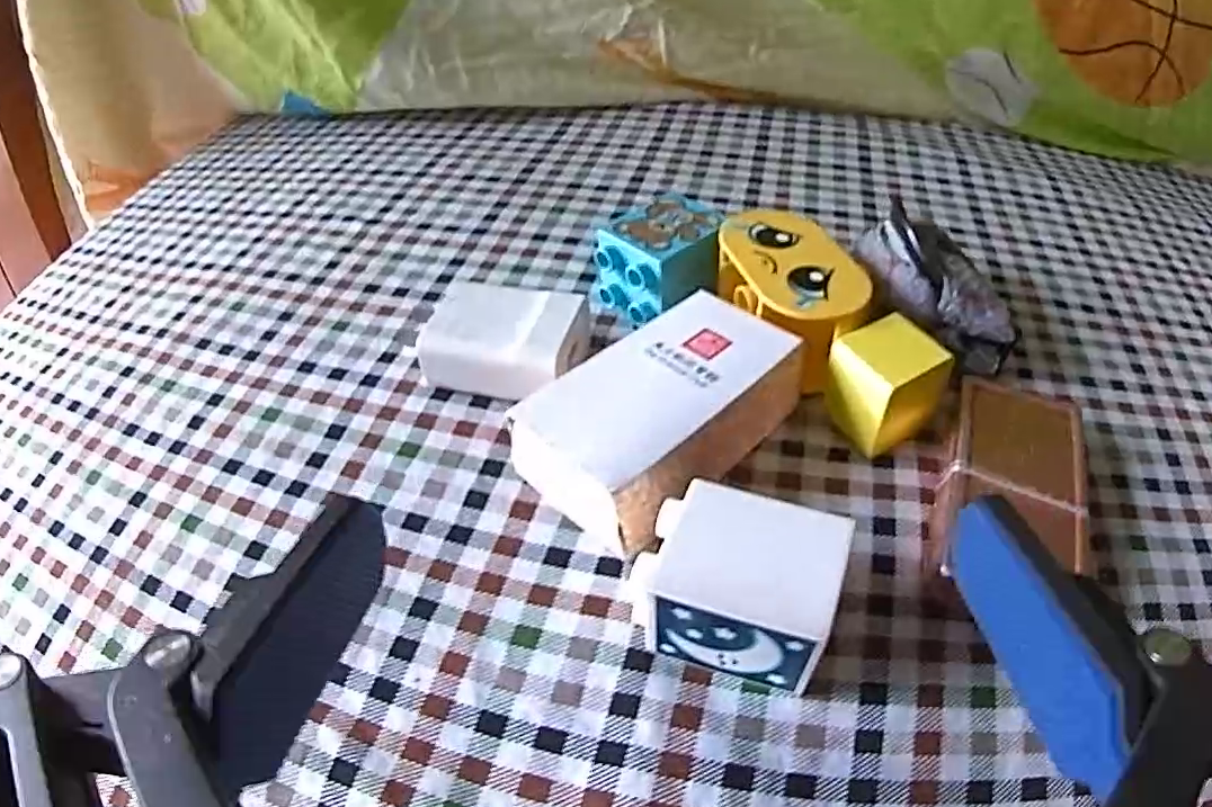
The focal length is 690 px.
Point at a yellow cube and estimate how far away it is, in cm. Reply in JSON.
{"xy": [883, 382], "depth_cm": 18.2}
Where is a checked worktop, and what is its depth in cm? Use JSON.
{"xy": [234, 324], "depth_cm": 24.0}
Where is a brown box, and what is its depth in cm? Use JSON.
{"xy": [1018, 449], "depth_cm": 17.4}
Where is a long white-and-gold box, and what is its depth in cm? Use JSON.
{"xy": [652, 403], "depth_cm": 17.9}
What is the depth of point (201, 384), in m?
0.213
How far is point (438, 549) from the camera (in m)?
0.169
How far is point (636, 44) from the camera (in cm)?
37.4
